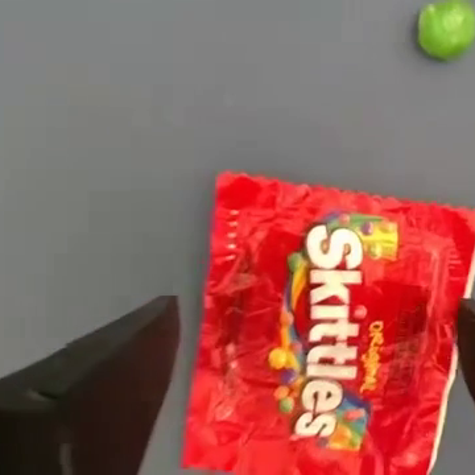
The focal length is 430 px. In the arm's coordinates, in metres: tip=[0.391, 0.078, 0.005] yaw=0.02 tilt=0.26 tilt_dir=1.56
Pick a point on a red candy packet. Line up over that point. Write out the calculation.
Red candy packet: pixel (341, 268)
Spot straight below the gripper: (322, 311)
Gap right in the image: about 0.004 m
Gap up in the image: about 0.012 m
Image right, in the arm's axes = (cos(yaw), sin(yaw)) = (cos(0.02), sin(0.02)) = (1.000, 0.020)
Image up, in the arm's axes = (-sin(yaw), cos(yaw)) = (-0.020, 1.000)
Move = gap right * image right + gap up * image up = 0.004 * (1.000, 0.020) + 0.012 * (-0.020, 1.000) = (0.004, 0.012) m
Goal = tip + move = (0.391, 0.078) + (0.004, 0.012) = (0.395, 0.090) m
Length of the move = sqrt(0.004^2 + 0.012^2) = 0.013 m
Already lined up (within 0.02 m)? 0.013 < 0.02, so yes
